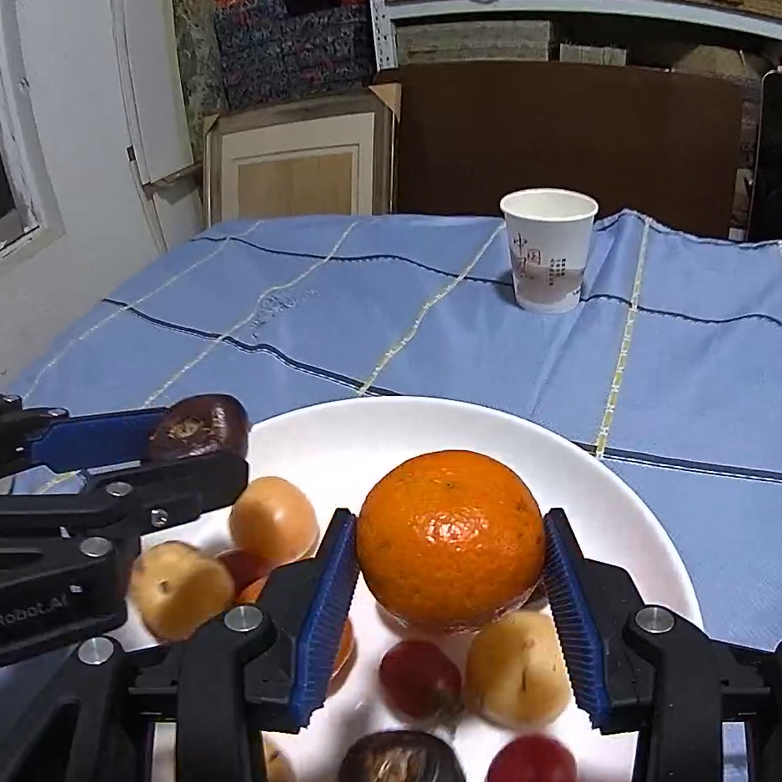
<question>Is the paper cup at x=548, y=224 under 9.6cm wide? Reply YES or NO.</question>
<answer>YES</answer>
<question>With the white plate at x=334, y=450 as the reference, is the paper cup at x=548, y=224 down or up on screen?</question>
<answer>up</answer>
<question>To place the white plate at x=334, y=450 at the paper cup at x=548, y=224, which direction across the image would it travel, left or right?</question>
<answer>right</answer>
